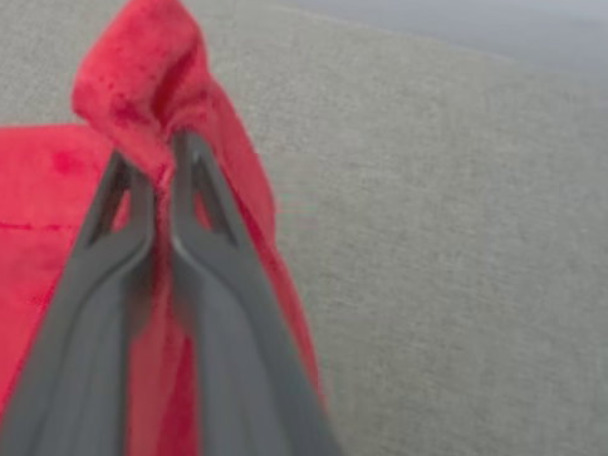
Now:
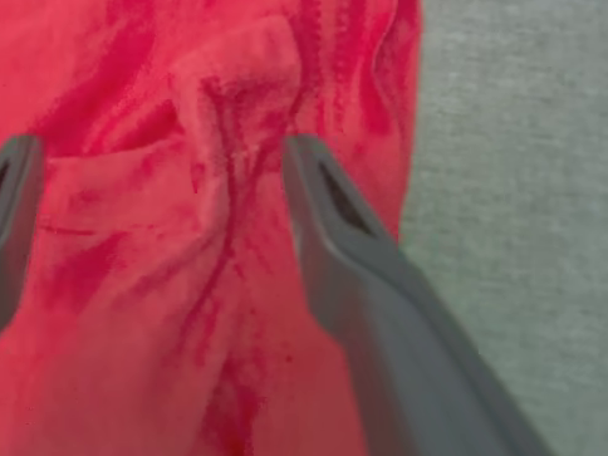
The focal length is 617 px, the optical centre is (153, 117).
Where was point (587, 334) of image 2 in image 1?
out of view
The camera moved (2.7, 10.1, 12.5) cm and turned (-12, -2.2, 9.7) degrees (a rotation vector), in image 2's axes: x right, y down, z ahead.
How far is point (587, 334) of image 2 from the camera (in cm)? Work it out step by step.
Match in image 1: out of view, so can't triangulate
Depth ≈ 11.2 cm
